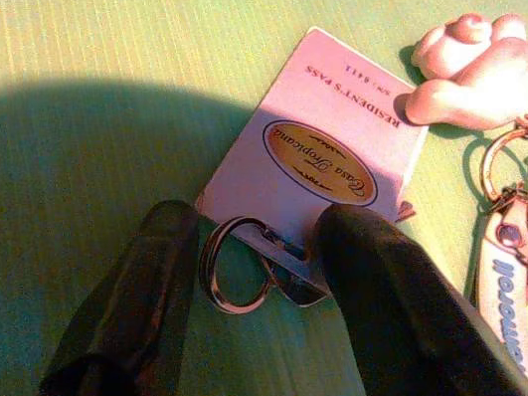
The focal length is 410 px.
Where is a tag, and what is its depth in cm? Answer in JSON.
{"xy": [327, 138], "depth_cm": 12.8}
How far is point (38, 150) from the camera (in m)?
0.109
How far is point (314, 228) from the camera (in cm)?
11.0
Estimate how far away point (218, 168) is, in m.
0.113
